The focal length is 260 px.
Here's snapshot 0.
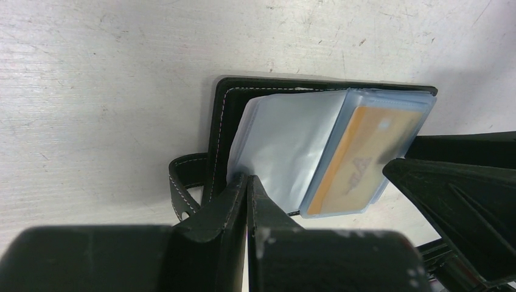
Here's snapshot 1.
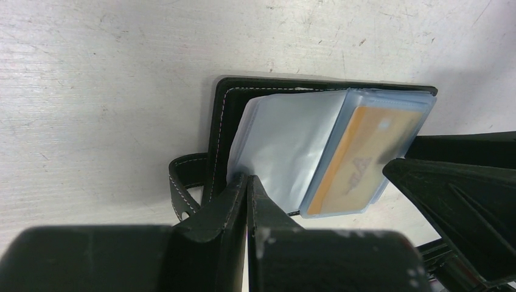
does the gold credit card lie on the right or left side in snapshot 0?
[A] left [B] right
B
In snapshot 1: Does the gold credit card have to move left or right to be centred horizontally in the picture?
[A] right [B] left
B
